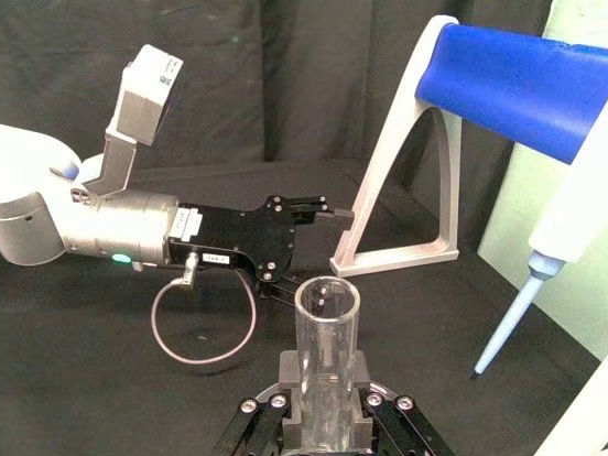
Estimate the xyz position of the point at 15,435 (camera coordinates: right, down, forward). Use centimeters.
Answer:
(-21.0, 15.2, 30.9)

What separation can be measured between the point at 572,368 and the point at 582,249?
22.4cm

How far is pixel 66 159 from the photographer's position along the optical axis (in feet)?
1.168

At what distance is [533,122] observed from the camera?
0.986 feet

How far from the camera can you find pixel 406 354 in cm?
41.5

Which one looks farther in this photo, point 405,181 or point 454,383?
point 405,181

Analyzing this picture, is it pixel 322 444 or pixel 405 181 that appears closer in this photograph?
pixel 322 444

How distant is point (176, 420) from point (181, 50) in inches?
21.84

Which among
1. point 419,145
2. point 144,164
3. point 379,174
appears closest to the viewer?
point 379,174

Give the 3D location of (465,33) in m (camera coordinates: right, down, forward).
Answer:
(0.138, -0.166, 0.370)

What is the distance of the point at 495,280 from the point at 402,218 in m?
0.164

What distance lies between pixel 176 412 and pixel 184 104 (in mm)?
527

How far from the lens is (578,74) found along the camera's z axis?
0.900 ft

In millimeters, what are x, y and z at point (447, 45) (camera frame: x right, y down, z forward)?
(128, -163, 386)

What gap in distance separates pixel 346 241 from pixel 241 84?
1.232 ft

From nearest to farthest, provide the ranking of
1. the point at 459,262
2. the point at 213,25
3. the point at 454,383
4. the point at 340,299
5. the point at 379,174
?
the point at 340,299 < the point at 454,383 < the point at 379,174 < the point at 459,262 < the point at 213,25

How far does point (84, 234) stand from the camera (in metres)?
0.320

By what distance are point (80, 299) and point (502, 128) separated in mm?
421

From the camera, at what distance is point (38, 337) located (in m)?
0.389

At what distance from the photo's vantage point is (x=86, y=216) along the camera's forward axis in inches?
12.50

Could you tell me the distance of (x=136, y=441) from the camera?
12.33 inches

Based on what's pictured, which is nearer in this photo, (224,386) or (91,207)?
(91,207)

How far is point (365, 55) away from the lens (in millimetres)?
747
